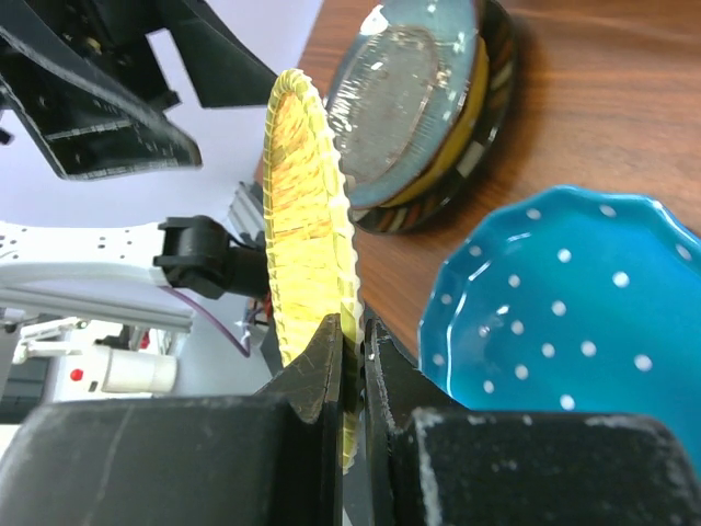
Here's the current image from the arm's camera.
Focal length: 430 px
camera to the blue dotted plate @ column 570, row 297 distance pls ~253 mm
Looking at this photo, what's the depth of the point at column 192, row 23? ~252 mm
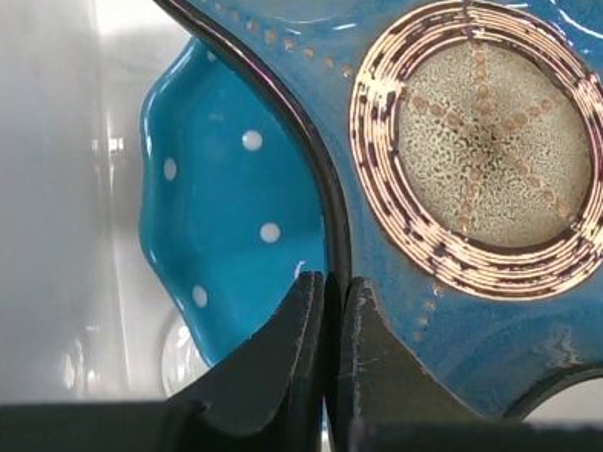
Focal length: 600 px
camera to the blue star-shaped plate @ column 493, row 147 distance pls ~176 mm
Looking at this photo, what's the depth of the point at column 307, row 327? ~108 mm
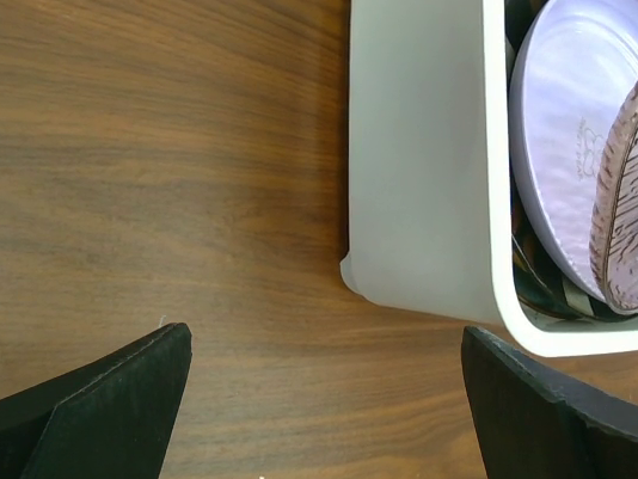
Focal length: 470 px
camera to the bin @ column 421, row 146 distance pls ~258 mm
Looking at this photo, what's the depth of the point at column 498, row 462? ~108 mm
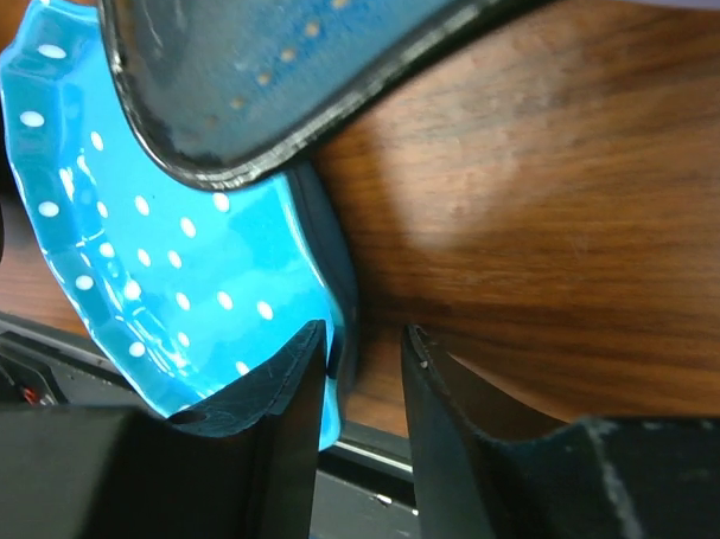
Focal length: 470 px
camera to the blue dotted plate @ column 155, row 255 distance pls ~212 mm
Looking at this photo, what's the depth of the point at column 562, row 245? ~113 mm
